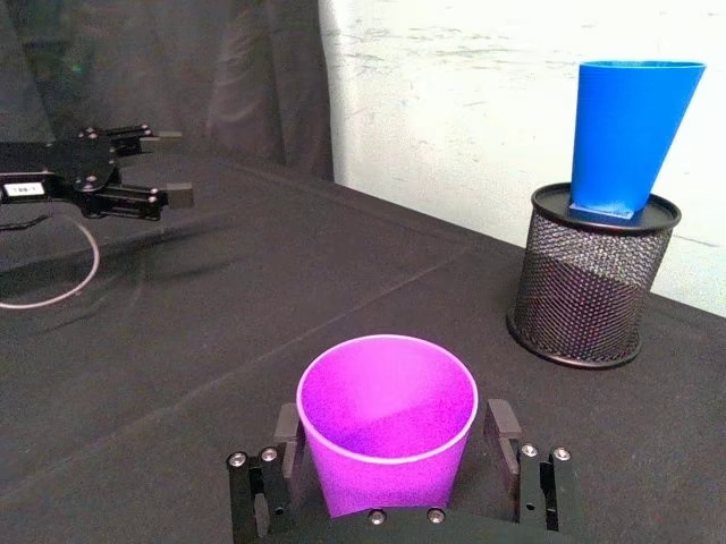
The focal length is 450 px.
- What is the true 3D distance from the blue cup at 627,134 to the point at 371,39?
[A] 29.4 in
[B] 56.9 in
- A
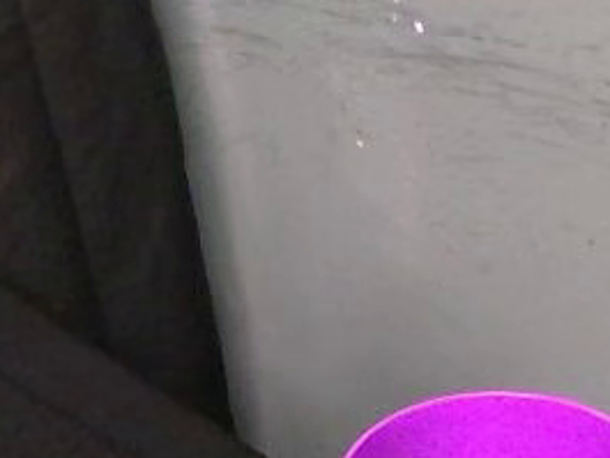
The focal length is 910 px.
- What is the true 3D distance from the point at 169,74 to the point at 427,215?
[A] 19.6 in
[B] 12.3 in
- B
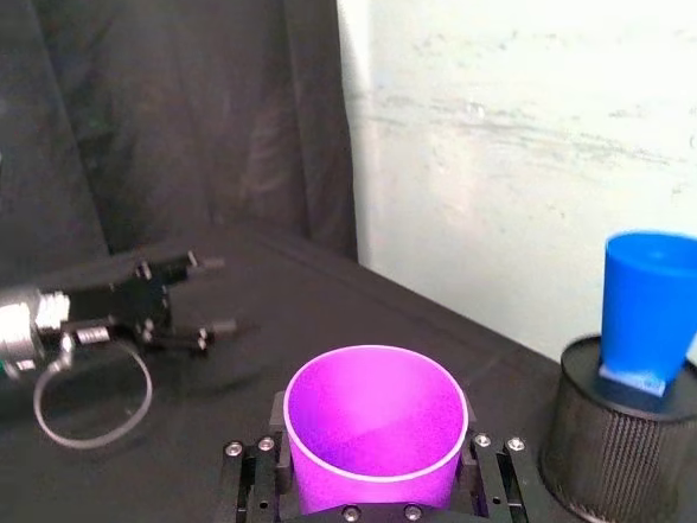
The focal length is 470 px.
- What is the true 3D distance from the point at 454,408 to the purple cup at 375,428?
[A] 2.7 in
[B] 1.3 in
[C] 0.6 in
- B
